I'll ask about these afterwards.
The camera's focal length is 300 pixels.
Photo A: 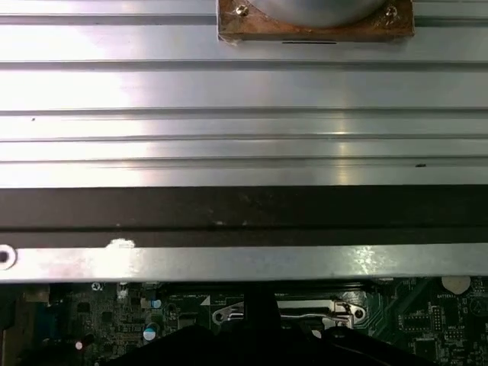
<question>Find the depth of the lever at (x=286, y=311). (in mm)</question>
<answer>201 mm</answer>
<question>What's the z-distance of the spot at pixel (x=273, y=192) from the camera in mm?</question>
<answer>61 mm</answer>
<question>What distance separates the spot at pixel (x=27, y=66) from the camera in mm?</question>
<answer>234 mm</answer>
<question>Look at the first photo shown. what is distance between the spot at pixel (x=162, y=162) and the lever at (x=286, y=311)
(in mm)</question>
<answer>143 mm</answer>
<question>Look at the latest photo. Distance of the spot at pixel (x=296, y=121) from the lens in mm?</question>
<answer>245 mm</answer>
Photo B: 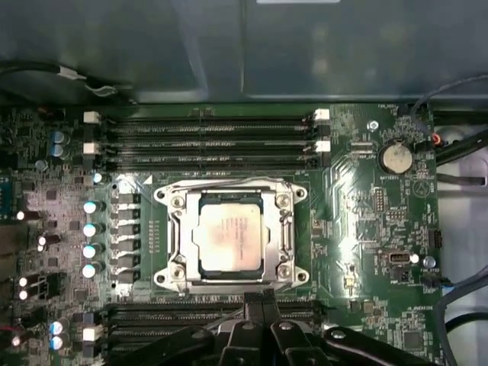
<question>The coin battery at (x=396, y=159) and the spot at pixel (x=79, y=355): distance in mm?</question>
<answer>248 mm</answer>
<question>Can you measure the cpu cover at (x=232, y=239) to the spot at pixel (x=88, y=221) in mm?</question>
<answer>98 mm</answer>
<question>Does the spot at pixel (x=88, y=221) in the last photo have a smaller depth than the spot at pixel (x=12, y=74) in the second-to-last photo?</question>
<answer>yep</answer>
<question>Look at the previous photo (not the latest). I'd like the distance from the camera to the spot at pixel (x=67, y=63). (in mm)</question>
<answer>236 mm</answer>
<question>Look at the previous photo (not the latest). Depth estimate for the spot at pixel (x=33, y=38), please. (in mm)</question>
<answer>236 mm</answer>
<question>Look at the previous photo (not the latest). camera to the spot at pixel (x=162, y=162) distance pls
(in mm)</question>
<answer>240 mm</answer>
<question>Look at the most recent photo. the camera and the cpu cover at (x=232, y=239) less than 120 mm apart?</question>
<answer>nope</answer>
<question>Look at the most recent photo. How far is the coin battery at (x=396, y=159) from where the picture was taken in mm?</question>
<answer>202 mm</answer>
